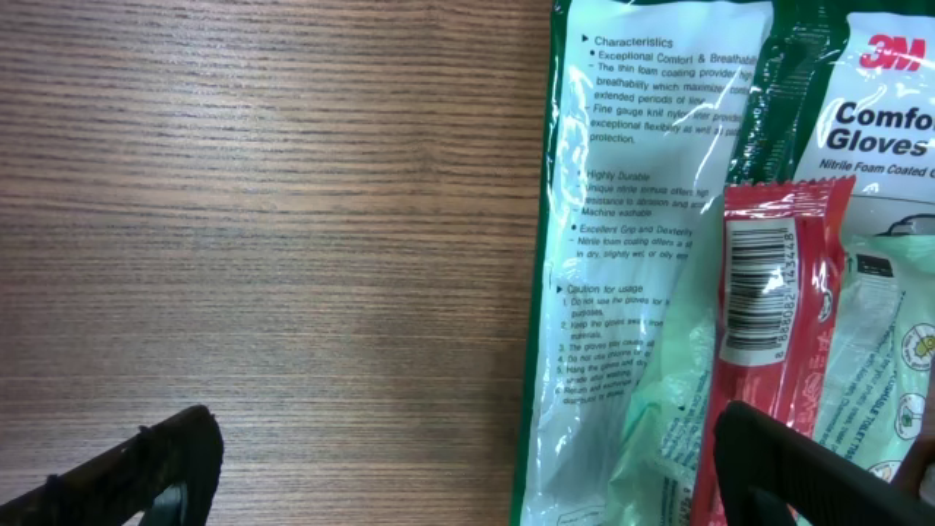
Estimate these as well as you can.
Sweeping your gaze up the frame from its lower edge, which would you notice first, the package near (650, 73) or the red pack? Answer: the red pack
If the gripper shifted slightly right, as seen from its camera, would its distance to the package become smaller or larger? Answer: smaller
Between the red pack and the image centre, which has the smaller pixel x-coordinate, the object or the centre? Answer: the centre
